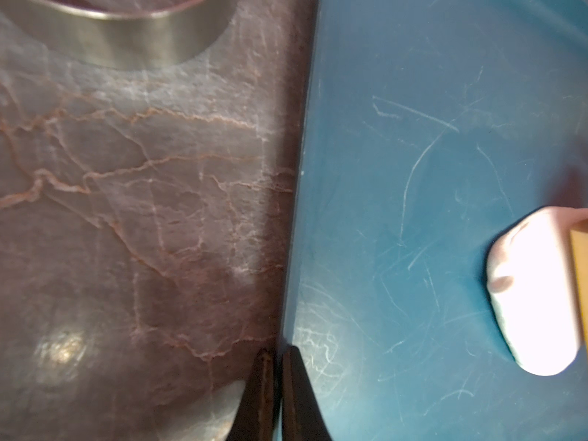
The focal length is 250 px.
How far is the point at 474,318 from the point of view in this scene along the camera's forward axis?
0.438ft

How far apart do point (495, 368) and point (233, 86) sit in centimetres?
18.7

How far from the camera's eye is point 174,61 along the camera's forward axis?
79mm

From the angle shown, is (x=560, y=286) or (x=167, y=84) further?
(x=560, y=286)

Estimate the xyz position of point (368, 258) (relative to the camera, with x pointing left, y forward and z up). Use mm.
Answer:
(-31, 108, -15)

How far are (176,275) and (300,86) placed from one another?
8.1 cm

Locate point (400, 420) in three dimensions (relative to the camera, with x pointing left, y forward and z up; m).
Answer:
(-0.049, 0.119, -0.087)

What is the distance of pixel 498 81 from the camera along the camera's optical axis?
0.420 ft

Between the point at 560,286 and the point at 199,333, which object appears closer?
the point at 199,333

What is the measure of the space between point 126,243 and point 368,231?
9.1 cm

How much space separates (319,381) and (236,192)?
0.08 m

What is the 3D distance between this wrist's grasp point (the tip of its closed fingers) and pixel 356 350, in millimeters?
36

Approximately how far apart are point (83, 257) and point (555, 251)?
22.0cm

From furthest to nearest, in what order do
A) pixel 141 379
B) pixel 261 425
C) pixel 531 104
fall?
pixel 531 104 > pixel 141 379 > pixel 261 425

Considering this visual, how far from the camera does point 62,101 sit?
0.227 ft

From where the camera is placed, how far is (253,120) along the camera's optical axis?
9.2 centimetres

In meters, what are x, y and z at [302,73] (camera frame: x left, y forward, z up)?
(-0.003, 0.097, 0.054)

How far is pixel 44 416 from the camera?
72mm

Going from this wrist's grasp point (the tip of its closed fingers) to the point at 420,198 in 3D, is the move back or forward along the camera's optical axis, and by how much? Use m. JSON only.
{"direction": "forward", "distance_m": 0.019}

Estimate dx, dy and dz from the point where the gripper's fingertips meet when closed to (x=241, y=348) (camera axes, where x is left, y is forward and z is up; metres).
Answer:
(0.014, 0.001, 0.003)

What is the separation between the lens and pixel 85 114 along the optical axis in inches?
2.82

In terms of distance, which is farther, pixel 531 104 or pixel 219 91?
pixel 531 104

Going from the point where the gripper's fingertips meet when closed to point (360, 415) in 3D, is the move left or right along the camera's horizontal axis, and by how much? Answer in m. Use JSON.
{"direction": "right", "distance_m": 0.035}

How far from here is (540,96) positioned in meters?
0.14

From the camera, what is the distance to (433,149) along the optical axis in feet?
0.38

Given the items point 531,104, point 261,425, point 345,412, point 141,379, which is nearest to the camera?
point 261,425

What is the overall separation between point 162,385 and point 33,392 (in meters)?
0.04
